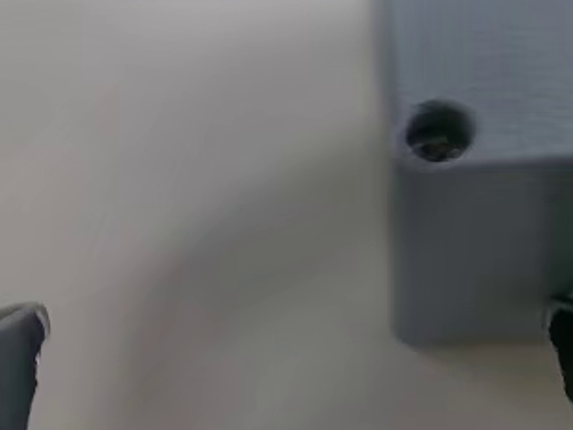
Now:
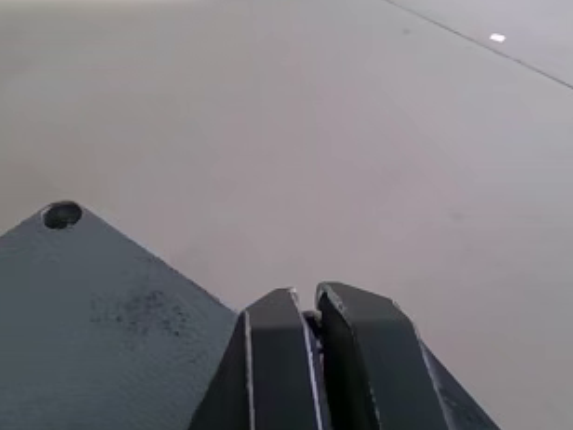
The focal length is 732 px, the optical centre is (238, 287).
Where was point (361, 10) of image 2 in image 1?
out of view
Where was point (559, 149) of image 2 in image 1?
out of view
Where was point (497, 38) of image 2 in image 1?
out of view
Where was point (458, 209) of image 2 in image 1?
out of view
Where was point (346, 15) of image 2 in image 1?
out of view
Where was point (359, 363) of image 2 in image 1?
on the gripper
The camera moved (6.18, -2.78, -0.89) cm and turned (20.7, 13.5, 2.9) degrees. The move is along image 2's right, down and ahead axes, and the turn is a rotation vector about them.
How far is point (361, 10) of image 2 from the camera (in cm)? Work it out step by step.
Match in image 1: out of view, so can't triangulate
Depth by eye: about 29.4 cm
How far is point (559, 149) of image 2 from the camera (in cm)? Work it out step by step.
Match in image 1: out of view, so can't triangulate
Depth by eye: about 23.1 cm
